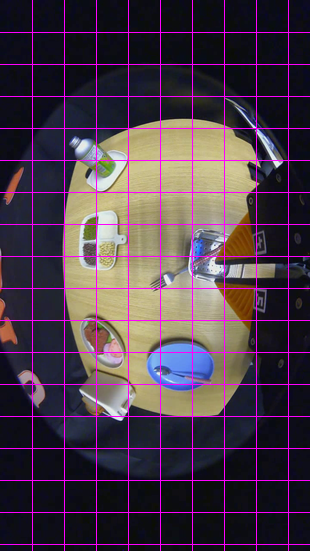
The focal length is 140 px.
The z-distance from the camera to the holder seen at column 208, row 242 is 26.0 cm.
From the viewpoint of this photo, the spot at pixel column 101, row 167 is 24.7 cm away.
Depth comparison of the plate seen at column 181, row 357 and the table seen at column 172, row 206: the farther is the plate.
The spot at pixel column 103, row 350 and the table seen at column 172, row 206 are 48.7 cm apart.
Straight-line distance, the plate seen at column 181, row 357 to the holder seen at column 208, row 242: 29.7 cm.
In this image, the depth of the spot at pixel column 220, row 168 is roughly 22.9 cm.
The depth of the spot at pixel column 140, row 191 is 29.1 cm.
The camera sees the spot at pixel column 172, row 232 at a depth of 29.0 cm.
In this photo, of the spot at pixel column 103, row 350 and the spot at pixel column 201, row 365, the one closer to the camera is the spot at pixel column 201, row 365.
